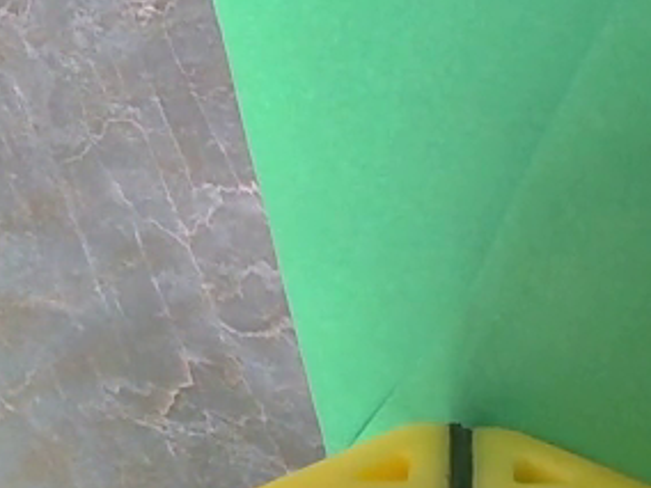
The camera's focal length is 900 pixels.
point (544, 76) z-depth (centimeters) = 6.9
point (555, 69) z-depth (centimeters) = 6.8
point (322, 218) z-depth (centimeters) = 10.0
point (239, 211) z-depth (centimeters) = 11.4
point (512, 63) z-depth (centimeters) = 7.1
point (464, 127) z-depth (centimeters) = 7.8
